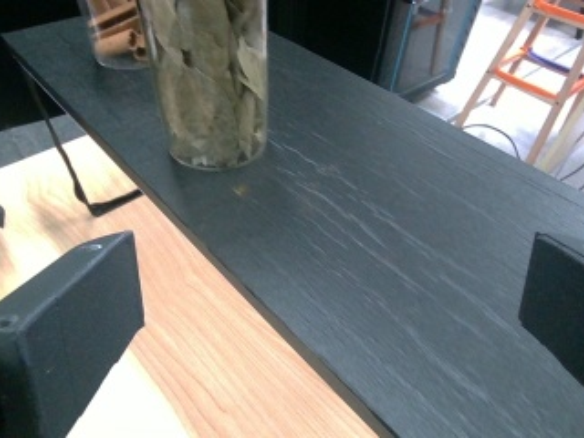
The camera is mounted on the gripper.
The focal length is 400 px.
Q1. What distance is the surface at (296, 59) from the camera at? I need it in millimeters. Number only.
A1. 358

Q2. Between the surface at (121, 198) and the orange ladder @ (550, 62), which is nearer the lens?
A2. surface at (121, 198)

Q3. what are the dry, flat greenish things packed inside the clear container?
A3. dried leaves, like bay leaves

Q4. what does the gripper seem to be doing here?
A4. it looks like it's hovering open over a dark shelf with clear jars on it, maybe about to pick up or place something.

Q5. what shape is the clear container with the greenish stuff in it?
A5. a tall cylinder

